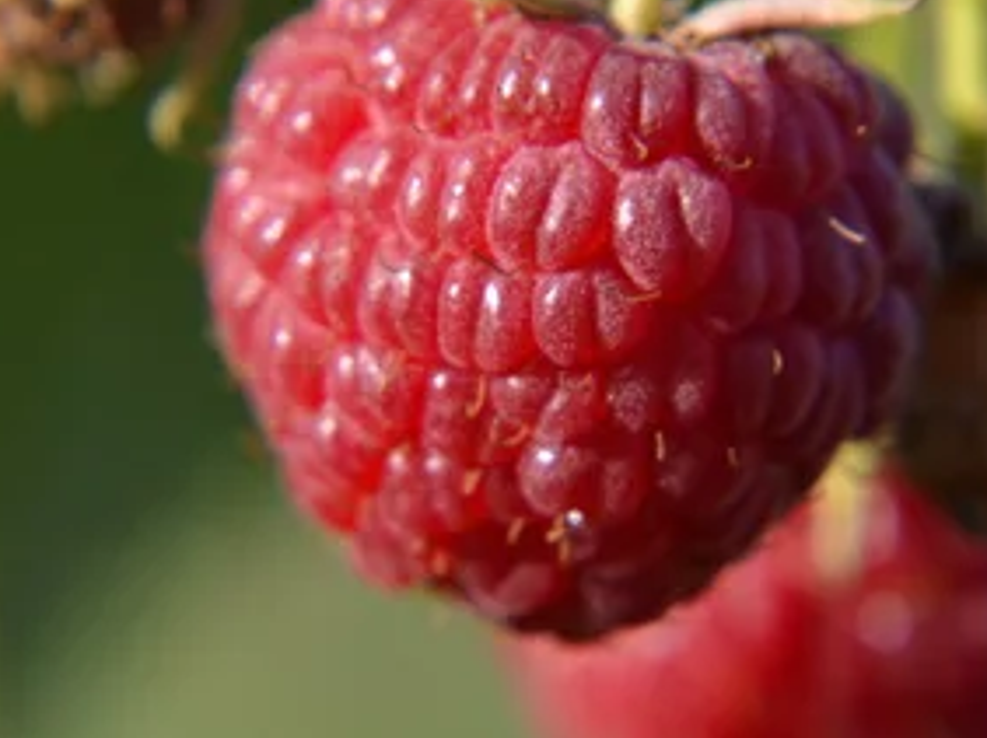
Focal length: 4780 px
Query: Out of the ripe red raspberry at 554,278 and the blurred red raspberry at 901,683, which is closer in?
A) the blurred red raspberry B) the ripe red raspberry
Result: B
